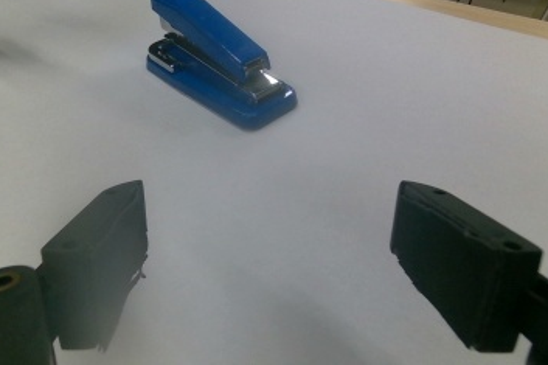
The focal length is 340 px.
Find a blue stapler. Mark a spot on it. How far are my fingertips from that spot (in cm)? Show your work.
Where the fingertips would meet: at (265, 197), depth ≈ 11.2 cm
Blue stapler: at (208, 59), depth ≈ 23.9 cm
Forward = object depth - fingertip depth = 23.9 - 11.2 = 12.7 cm
Right of the fingertips ≈ -3.0 cm
Down from the fingertips ≈ -9.1 cm
Distance = √(forward² + right² + down²) = √(12.7² + (-3.0)² + (-9.1)²) = 15.9 cm
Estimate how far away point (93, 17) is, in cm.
37.0
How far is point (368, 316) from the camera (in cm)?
13.5
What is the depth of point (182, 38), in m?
0.257
